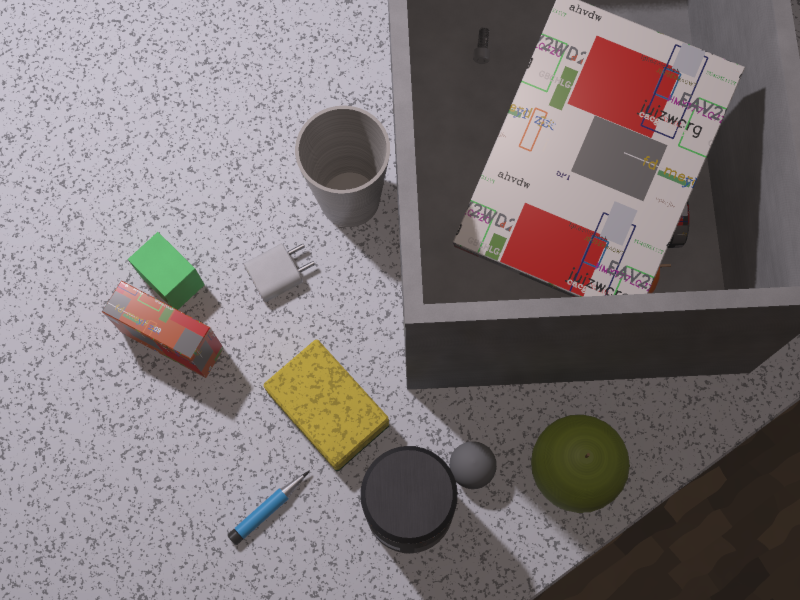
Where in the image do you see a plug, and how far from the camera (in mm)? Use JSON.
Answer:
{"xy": [275, 271], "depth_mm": 1018}

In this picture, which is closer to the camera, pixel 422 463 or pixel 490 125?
pixel 422 463

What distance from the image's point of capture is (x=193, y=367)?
3.235 ft

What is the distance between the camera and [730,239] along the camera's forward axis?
1.00 meters

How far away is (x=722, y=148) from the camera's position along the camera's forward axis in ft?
3.32

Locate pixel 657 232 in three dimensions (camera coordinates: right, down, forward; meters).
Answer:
(0.195, -0.051, 0.875)

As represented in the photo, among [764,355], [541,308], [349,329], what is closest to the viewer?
[541,308]

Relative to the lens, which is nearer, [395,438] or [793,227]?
[793,227]

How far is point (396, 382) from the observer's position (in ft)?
3.31

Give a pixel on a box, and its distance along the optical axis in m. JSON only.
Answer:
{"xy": [597, 154], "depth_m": 0.879}

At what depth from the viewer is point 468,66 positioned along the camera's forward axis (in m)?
1.09

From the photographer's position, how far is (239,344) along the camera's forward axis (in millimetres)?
1021

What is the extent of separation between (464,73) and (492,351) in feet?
1.07

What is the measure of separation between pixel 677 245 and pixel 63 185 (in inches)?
21.99

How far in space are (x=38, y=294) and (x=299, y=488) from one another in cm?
29.5

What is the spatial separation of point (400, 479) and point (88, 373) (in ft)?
1.04

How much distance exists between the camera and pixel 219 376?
39.88 inches

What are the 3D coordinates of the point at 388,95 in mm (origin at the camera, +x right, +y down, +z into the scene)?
(-11, -193, 1087)

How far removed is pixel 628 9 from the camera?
1.11m
